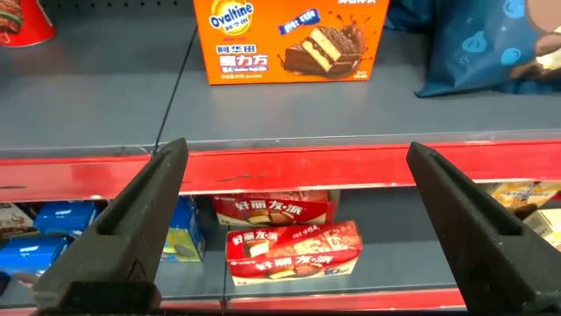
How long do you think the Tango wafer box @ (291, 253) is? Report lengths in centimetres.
My estimate is 23 cm.
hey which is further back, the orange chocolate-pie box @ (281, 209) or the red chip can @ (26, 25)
Farther: the orange chocolate-pie box
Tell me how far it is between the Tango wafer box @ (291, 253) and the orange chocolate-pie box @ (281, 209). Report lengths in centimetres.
About 11 cm apart.
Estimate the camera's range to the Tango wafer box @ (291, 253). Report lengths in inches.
That's 20 in.
